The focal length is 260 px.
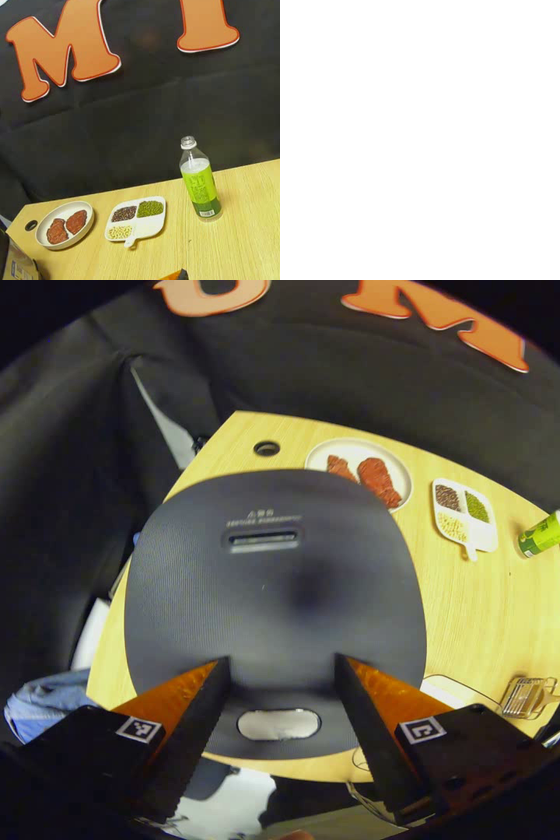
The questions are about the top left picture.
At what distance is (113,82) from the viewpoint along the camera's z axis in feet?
2.300

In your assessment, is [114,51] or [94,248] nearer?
[94,248]

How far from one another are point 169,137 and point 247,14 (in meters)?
0.454

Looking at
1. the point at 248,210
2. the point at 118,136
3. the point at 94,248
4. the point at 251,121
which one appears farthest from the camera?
the point at 118,136

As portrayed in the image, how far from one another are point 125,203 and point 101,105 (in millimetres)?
318

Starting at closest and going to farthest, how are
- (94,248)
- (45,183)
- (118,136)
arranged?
(94,248) → (118,136) → (45,183)

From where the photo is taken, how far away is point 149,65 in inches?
26.18

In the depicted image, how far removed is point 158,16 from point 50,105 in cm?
42.4

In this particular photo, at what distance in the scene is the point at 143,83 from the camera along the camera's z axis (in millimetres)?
689

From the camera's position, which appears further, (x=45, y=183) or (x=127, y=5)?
(x=45, y=183)

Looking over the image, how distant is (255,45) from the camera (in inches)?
22.83

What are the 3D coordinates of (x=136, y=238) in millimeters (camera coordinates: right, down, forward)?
(-22, 243, 527)

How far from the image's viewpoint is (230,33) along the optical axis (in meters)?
0.584

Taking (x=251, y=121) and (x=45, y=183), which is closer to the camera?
(x=251, y=121)

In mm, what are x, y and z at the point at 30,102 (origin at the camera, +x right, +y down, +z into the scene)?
(-372, -139, 759)

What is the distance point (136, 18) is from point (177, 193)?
0.555 m

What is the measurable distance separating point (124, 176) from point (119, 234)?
284 mm

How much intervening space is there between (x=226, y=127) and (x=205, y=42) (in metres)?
0.281

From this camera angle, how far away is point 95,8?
620mm

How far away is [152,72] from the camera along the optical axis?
67.2 centimetres

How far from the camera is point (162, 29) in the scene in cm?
61.8

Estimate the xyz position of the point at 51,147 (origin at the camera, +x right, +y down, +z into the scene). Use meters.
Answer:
(-0.303, 0.022, 0.814)

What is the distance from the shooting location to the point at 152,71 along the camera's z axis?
67.0 centimetres
